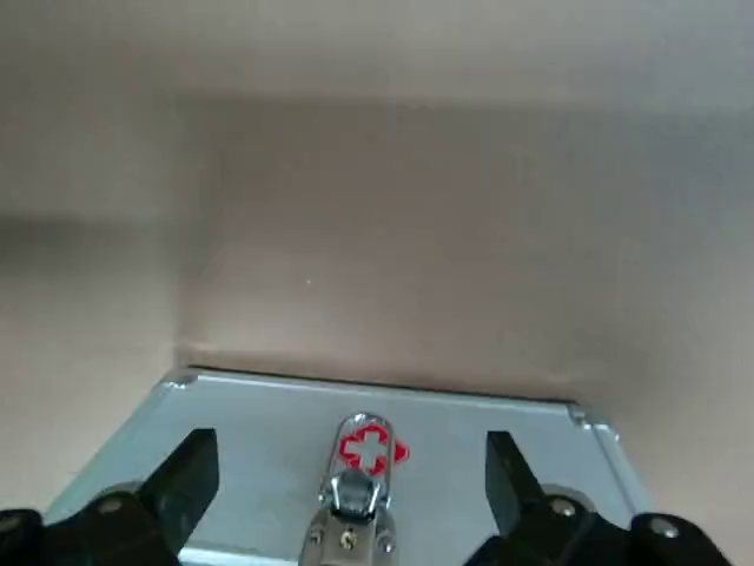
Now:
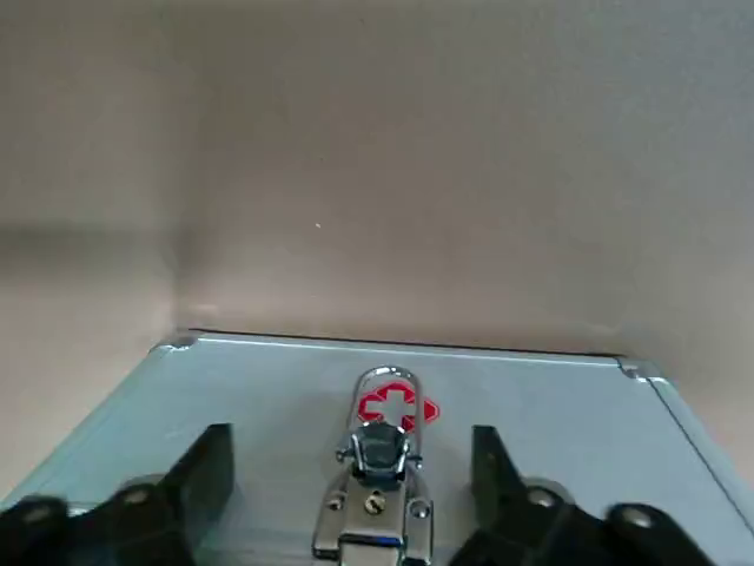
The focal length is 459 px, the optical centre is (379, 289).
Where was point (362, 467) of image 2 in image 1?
[339, 506]
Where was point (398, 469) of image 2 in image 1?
[370, 509]
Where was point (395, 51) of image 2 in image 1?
[382, 143]
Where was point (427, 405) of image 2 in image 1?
[398, 447]
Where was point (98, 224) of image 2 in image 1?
[111, 272]
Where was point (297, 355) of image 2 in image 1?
[287, 396]
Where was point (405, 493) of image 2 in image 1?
[375, 529]
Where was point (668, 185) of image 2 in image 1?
[612, 263]
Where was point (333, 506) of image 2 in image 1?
[314, 539]
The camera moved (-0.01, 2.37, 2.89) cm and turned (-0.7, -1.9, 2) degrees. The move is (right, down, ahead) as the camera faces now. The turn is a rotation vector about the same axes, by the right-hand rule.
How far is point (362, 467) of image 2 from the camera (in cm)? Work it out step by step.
Same point in image 1: (339, 506)
Lens distortion: small
Corrected for the turn = (339, 506) rotated by (0.7, 1.9, -2) degrees = (362, 500)
Parallax in y = 500 − 467 = 33 px
Pixels from centre = 500 − 289 = 211 px
Depth = (focal length × move down − pixels from centre × move ahead) / parallax = (459 × 2.37 − 211 × 2.89) / 33 = (1087.83 − 609.79) / 33 = 478.04 / 33 = 14.5 cm
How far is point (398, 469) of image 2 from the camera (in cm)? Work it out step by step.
Same point in image 1: (370, 509)
Lens distortion: small
Corrected for the turn = (370, 509) rotated by (0.7, 1.9, -2) degrees = (393, 502)
Parallax in y = 502 − 469 = 33 px
Pixels from centre = 502 − 289 = 213 px
Depth = (focal length × move down − pixels from centre × move ahead) / parallax = (459 × 2.37 − 213 × 2.89) / 33 = (1087.83 − 615.57) / 33 = 472.26 / 33 = 14.3 cm
